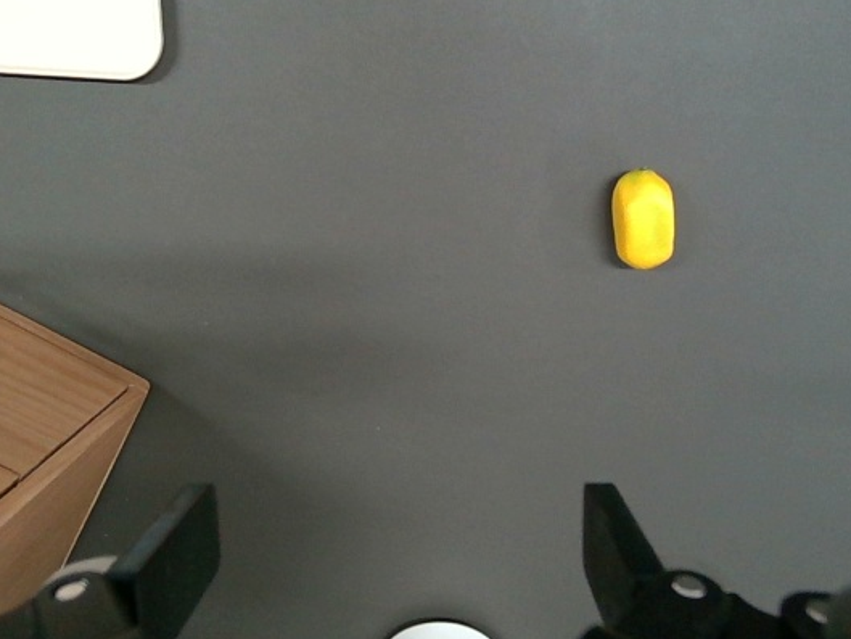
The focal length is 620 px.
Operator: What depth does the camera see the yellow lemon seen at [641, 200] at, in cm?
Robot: The yellow lemon seen at [641, 200] sits about 47.7 cm away.
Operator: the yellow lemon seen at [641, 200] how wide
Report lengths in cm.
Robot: I'd estimate 4.5 cm.
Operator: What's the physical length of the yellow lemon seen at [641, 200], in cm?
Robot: 7.8 cm or so.
